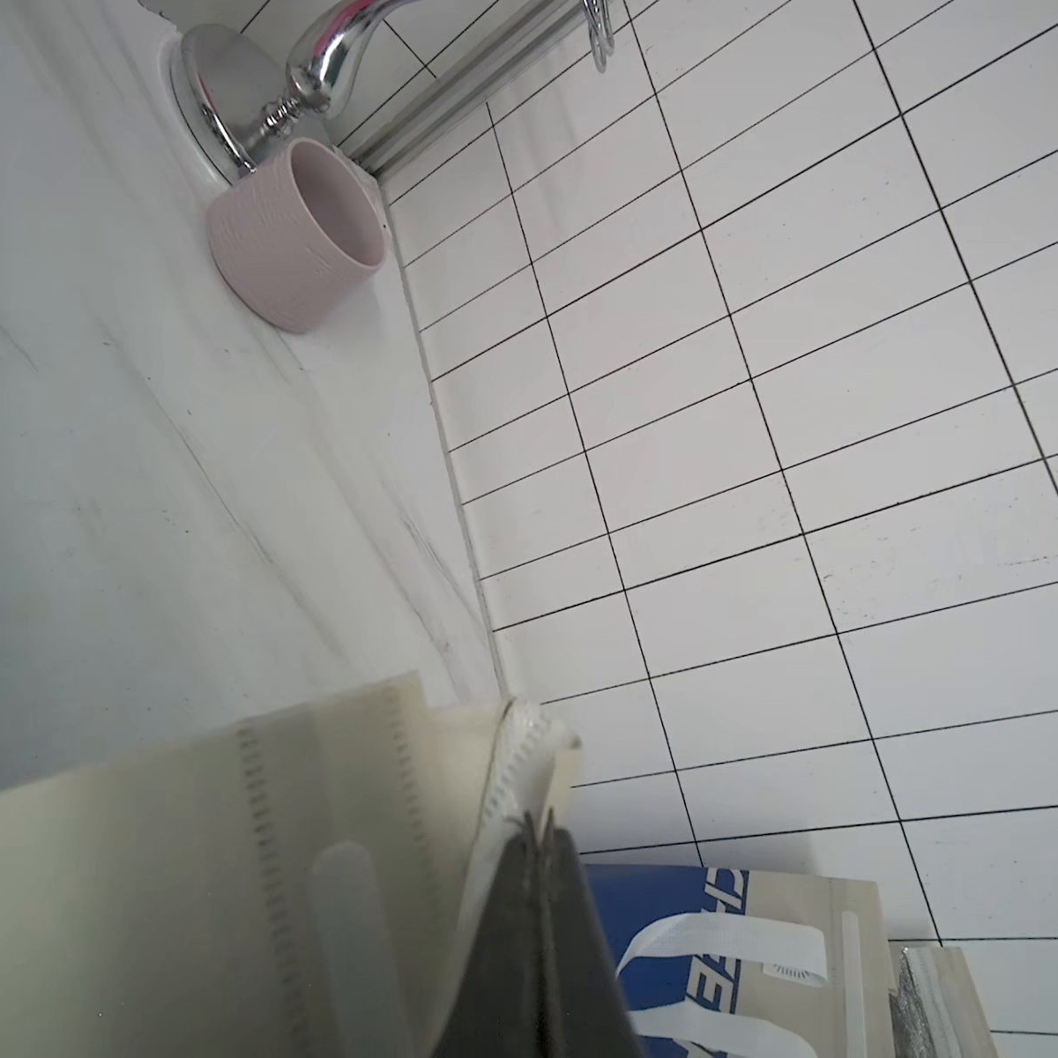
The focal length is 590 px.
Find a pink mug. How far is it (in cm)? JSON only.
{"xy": [292, 226], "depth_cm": 39.3}
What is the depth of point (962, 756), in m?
0.43
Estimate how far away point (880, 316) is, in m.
0.46
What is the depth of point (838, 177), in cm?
47.6
